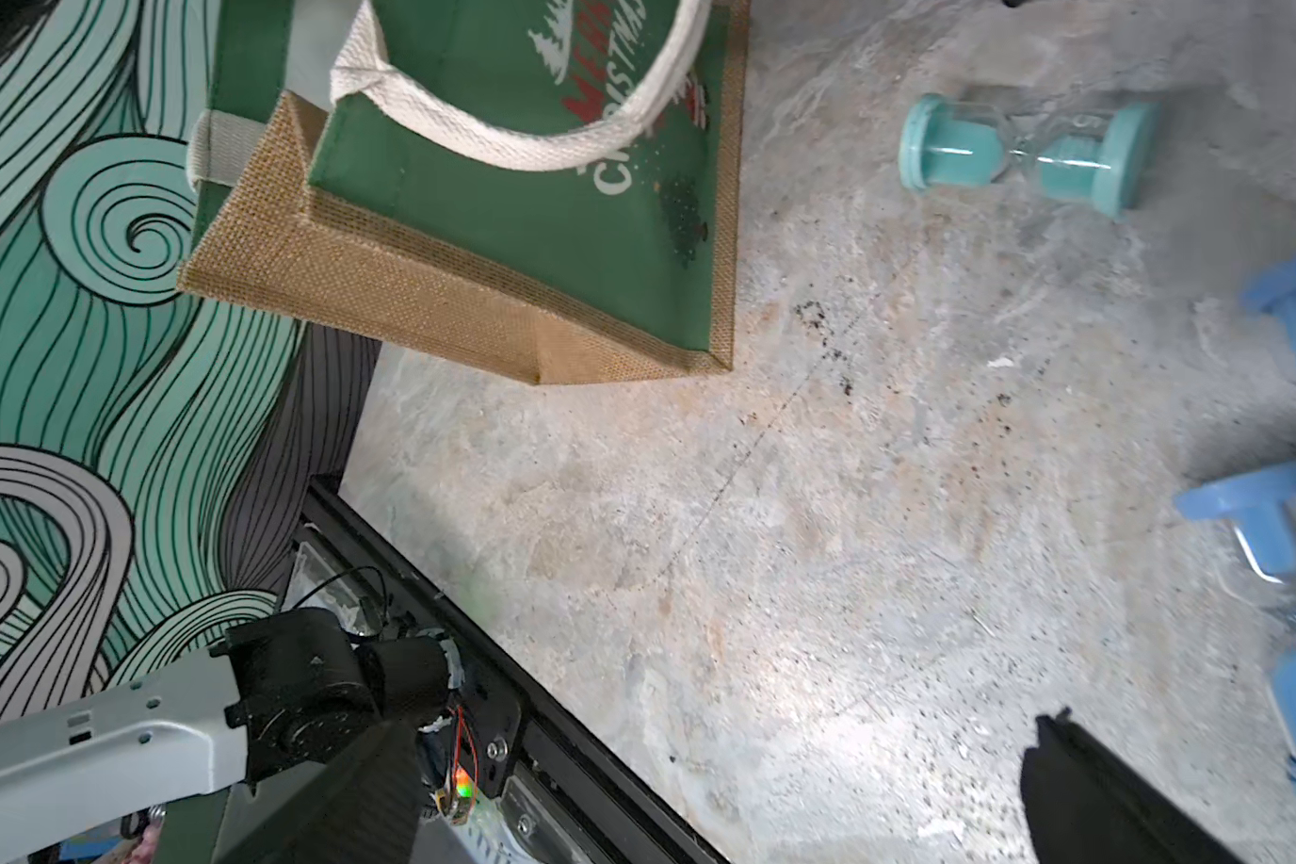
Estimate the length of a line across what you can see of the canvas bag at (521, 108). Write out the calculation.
Physical span ≈ 28.9 cm
Edge pixels: (210, 94), (738, 119)
Span in pixels = √((738 - 210)² + (119 - 94)²) = 529 px
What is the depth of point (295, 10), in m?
0.332
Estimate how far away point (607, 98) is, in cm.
31.9
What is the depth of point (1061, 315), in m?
0.301
